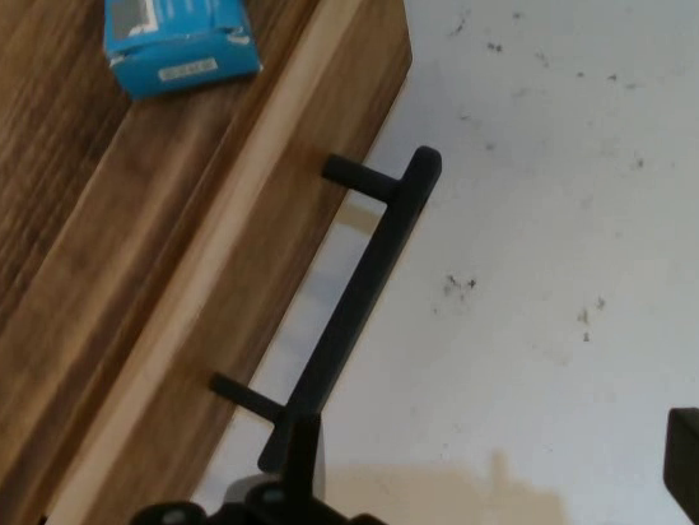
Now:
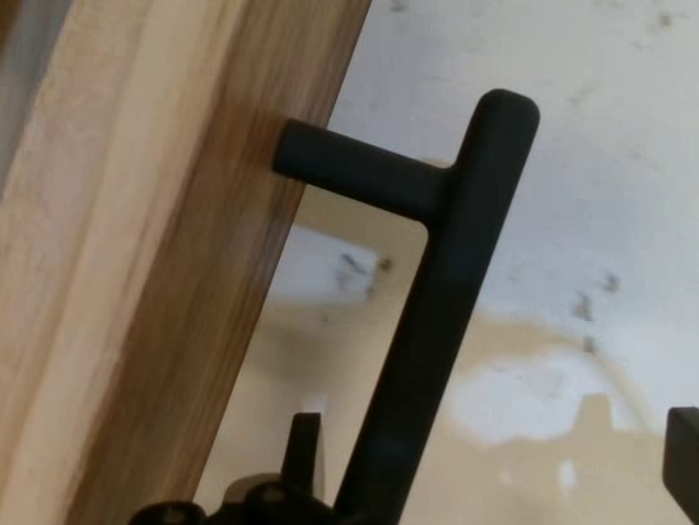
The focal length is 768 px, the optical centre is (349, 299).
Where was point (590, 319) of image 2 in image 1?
[587, 322]
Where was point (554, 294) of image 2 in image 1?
[565, 305]
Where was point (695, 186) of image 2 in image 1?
[651, 252]
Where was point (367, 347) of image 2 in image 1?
[456, 324]
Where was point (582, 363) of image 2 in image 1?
[578, 344]
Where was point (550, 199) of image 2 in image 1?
[567, 253]
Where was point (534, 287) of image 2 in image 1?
[554, 299]
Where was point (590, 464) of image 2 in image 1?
[577, 400]
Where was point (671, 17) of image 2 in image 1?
[644, 161]
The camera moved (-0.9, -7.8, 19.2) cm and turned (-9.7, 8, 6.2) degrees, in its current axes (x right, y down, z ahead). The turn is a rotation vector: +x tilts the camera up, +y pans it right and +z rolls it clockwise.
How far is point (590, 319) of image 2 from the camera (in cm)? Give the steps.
Same point in image 1: (587, 322)
Lens distortion: small
With the camera's turn undone = (587, 322) rotated by (9.7, -8, -6.2) degrees = (470, 173)
Parallax in y = 173 - 319 = -146 px
Pixels from centre = 173 - 299 = -126 px
Depth = (focal length * move down - pixels from centre * move ahead) / parallax = (768 * (-7.8) - (-126) * 19.2) / (-146) = (-5990.4 - (-2419.2)) / (-146) = -3571.2 / (-146) = 24.5 cm
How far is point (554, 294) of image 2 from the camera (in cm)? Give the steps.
Same point in image 1: (565, 305)
Lens distortion: small
With the camera's turn undone = (565, 305) rotated by (9.7, -8, -6.2) degrees = (448, 158)
Parallax in y = 158 - 294 = -136 px
Pixels from centre = 158 - 299 = -141 px
Depth = (focal length * move down - pixels from centre * move ahead) / parallax = (768 * (-7.8) - (-141) * 19.2) / (-136) = (-5990.4 - (-2707.2)) / (-136) = -3283.2 / (-136) = 24.1 cm
